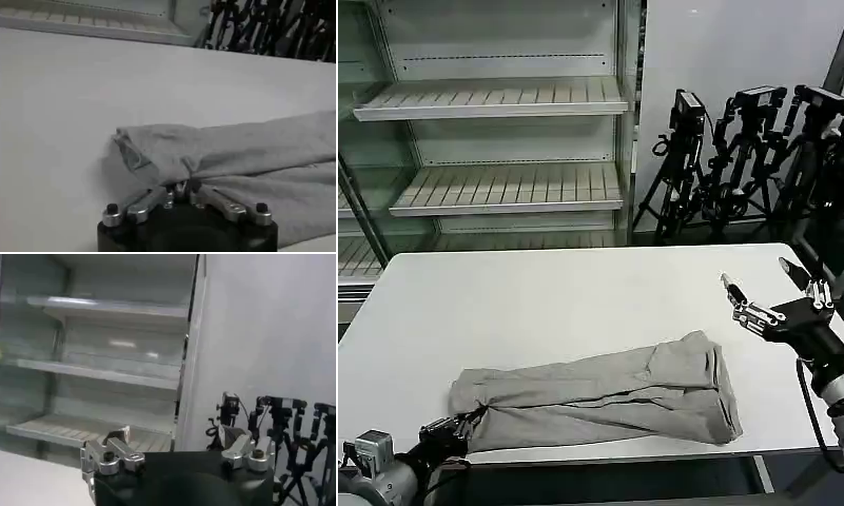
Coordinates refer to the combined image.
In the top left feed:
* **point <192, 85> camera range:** 39.8 cm
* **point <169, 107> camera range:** 32.7 cm
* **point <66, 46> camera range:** 43.8 cm
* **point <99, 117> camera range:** 28.2 cm
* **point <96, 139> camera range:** 25.0 cm
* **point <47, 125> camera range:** 25.4 cm
